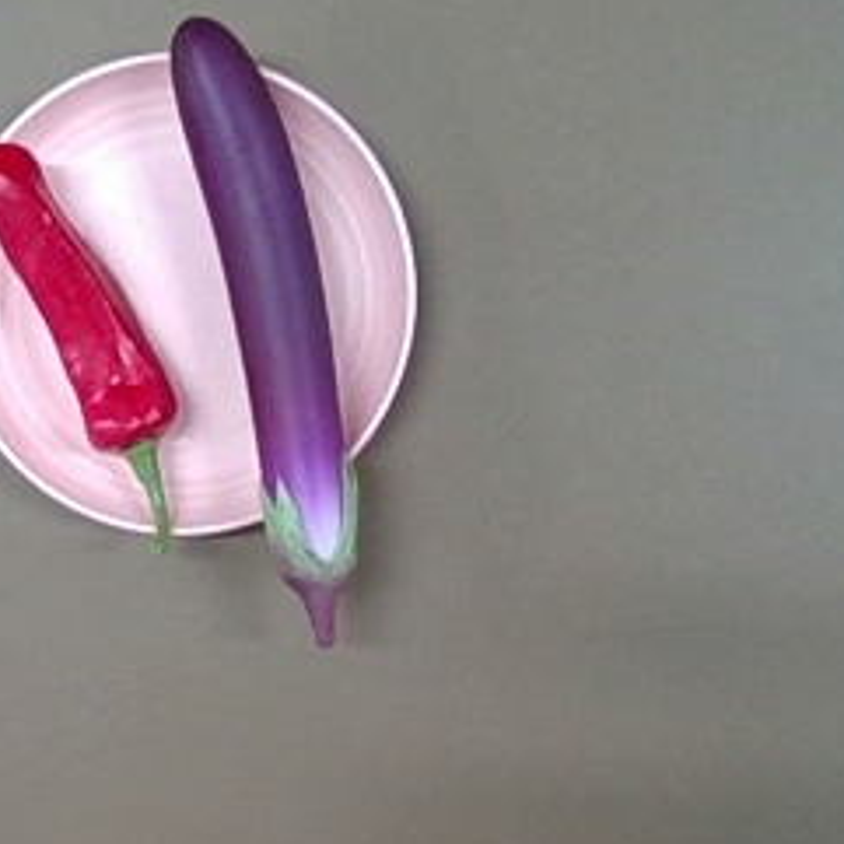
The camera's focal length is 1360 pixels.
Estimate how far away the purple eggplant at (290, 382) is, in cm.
53.6
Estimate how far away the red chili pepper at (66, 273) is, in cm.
55.3
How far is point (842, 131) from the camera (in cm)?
57.3
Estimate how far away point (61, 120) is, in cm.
57.0
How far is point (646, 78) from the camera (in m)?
0.573
